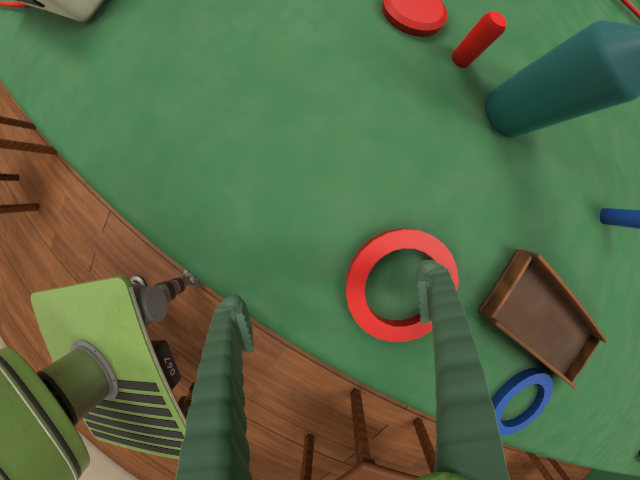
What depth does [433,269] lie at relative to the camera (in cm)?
20.1

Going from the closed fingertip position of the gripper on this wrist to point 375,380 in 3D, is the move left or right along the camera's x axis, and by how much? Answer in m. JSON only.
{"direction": "right", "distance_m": 0.049}

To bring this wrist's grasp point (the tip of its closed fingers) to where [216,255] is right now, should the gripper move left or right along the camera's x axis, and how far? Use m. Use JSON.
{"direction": "left", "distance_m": 0.110}

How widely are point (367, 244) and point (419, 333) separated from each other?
0.327 feet

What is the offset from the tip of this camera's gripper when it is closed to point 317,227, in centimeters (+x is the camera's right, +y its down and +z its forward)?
(-1.3, -6.2, 2.3)

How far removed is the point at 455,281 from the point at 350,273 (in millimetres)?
99

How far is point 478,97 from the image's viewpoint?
0.749 ft

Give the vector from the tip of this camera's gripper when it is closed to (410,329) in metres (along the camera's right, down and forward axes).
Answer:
(0.074, 0.032, 0.015)

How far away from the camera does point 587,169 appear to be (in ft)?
0.752

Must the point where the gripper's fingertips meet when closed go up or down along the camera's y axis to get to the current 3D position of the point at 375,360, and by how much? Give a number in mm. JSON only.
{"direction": "down", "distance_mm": 72}

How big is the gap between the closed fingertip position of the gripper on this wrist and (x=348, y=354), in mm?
76

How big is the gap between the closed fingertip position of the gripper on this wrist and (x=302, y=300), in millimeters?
42

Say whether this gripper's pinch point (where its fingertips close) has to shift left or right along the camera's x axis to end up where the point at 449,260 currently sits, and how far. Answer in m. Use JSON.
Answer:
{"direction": "right", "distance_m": 0.107}

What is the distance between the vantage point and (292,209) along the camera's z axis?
0.818ft

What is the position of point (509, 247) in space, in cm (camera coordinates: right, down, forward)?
(19.8, 0.8, 24.6)

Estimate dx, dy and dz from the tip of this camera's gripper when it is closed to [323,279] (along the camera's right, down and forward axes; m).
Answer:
(-0.007, -0.015, 0.028)

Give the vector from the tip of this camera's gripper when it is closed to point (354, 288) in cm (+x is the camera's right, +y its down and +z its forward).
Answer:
(2.0, -0.9, 1.2)

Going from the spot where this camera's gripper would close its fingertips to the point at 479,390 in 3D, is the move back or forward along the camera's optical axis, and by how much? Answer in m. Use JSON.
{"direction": "back", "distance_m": 0.158}

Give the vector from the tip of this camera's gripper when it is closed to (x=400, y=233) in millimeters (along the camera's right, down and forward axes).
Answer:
(58, -57, 5)

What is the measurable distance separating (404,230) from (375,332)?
96 millimetres
